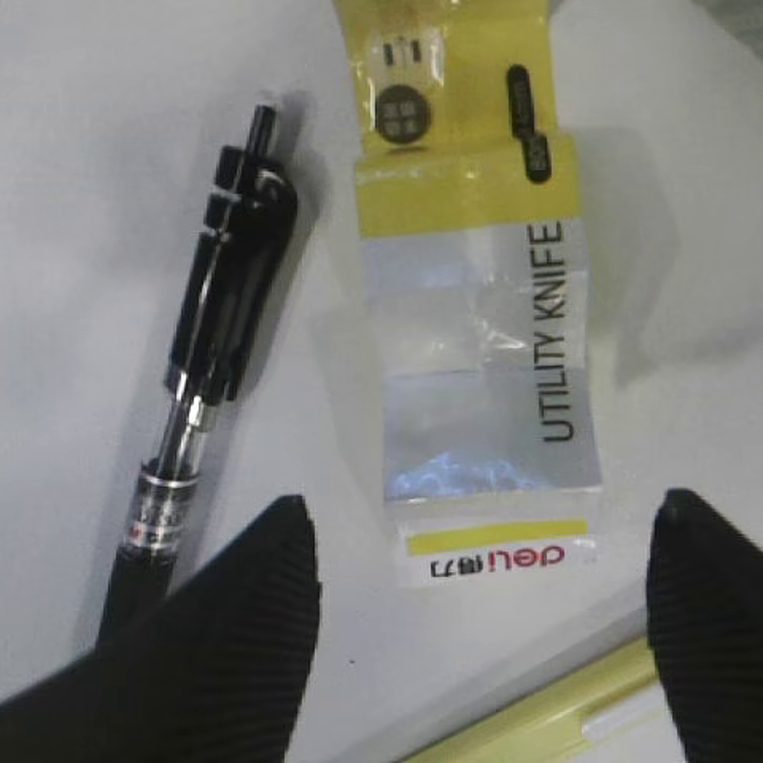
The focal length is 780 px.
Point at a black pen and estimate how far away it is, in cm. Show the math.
Pixel: (251, 207)
Opposite edges: (168, 370), (238, 388)
Span in pixels = sqrt((238 - 168)**2 + (388 - 370)**2) = 72 px
Physical span ~ 1.4 cm
Depth = focal length * physical span / span in pixels = 780 * 1.4 / 72 = 15.2 cm
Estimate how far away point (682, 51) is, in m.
0.152
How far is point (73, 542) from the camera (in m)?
0.169
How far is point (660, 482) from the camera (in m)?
0.171
